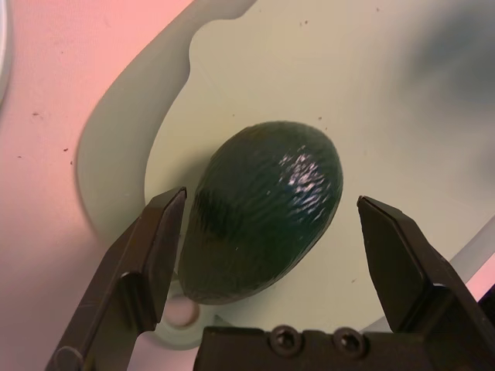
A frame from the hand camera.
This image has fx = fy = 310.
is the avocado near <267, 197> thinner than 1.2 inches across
no

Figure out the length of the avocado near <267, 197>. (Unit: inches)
~3.4 inches

